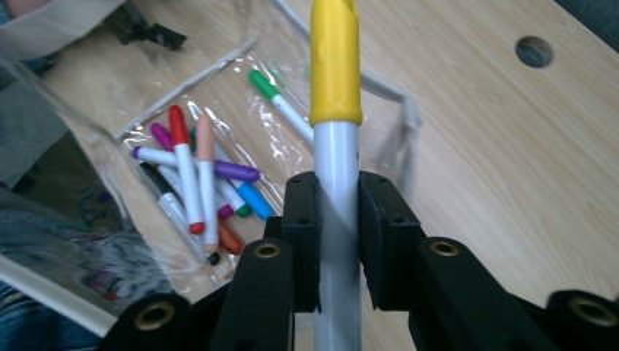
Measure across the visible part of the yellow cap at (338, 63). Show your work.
Actual size ≈ 1.8 cm
Edge pixels: (311, 63), (359, 63)
Size in the image = 359 − 311 = 48 px
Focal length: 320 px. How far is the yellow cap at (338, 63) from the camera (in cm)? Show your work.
Depth = focal length × actual size / size in the image = 320 × 1.8 / 48 = 12.0 cm
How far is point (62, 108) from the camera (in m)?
0.366
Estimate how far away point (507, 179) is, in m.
0.359
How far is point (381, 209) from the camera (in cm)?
8.2
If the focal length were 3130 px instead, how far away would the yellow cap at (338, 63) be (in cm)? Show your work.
Depth = focal length × actual size / size in the image = 3130 × 1.8 / 48 = 117.4 cm
